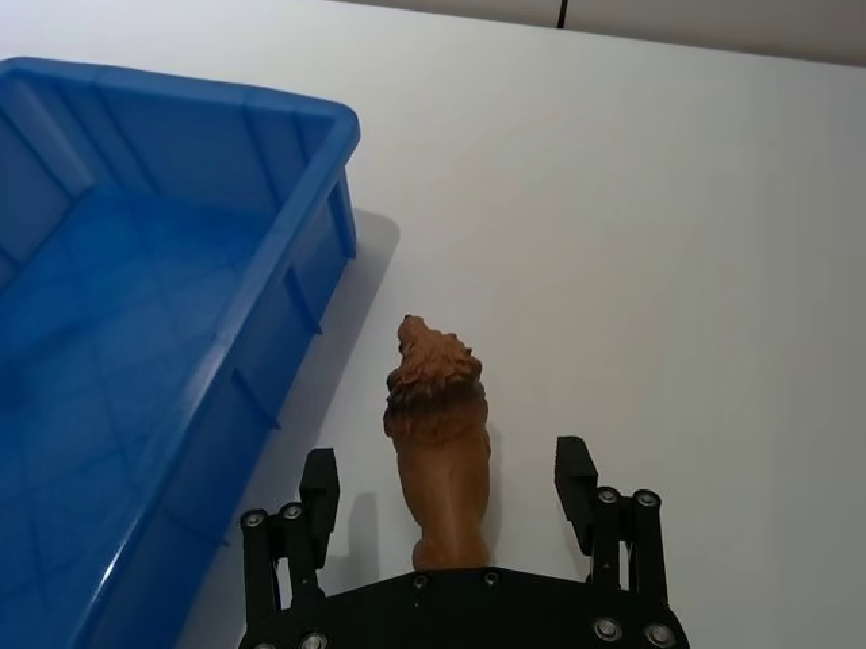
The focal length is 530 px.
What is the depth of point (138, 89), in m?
0.235
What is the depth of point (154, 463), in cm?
14.1
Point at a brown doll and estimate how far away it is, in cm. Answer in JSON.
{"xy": [436, 406], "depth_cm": 15.7}
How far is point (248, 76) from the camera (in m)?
0.360
